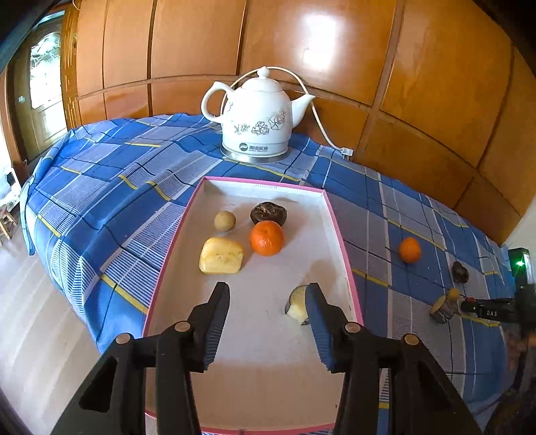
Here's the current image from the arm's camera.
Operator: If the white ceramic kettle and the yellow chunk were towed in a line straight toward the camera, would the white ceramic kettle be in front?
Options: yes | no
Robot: no
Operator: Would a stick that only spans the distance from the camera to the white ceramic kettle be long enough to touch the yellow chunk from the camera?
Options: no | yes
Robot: yes
